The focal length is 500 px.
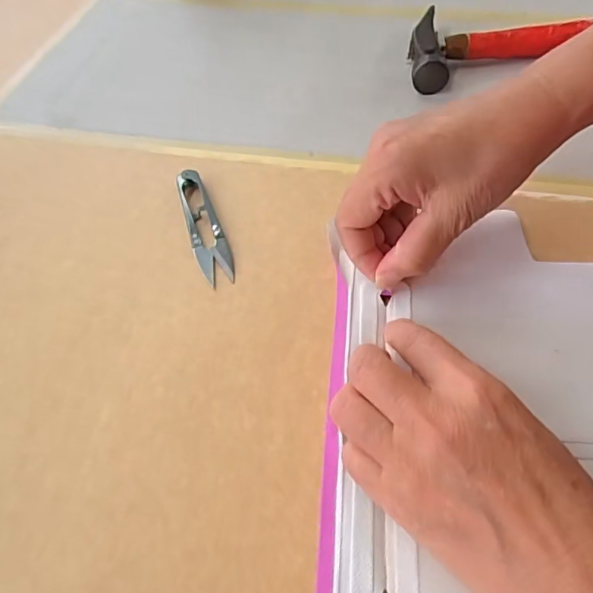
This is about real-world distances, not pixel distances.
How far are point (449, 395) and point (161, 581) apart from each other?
0.509 ft

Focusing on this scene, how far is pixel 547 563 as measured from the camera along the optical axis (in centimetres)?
17.9

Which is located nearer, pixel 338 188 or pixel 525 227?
pixel 525 227

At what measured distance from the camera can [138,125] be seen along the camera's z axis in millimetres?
419

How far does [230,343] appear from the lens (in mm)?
295

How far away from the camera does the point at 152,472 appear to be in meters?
0.255

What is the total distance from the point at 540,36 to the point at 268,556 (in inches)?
16.86

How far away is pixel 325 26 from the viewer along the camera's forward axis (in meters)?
0.485

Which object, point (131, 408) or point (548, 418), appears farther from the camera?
point (131, 408)

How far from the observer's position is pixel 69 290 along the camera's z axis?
32.7 centimetres

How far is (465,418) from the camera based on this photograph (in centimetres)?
19.7

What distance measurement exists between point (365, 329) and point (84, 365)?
16.8 cm

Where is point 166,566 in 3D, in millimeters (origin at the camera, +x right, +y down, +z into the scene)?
(-60, 125, 229)

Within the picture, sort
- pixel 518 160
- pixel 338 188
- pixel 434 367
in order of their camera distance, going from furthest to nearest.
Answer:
pixel 338 188 → pixel 518 160 → pixel 434 367

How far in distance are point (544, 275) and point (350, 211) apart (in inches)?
4.97

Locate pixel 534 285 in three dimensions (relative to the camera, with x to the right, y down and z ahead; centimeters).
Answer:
(14.2, -0.7, 29.5)

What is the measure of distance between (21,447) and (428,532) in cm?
21.5

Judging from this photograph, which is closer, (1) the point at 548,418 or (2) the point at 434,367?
(2) the point at 434,367

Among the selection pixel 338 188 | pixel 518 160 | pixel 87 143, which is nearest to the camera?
pixel 518 160

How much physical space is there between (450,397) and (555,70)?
0.172 m

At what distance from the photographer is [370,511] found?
0.767 feet

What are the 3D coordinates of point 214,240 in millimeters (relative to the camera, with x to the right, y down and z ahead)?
(-56, -38, 334)

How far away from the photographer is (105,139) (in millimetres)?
415
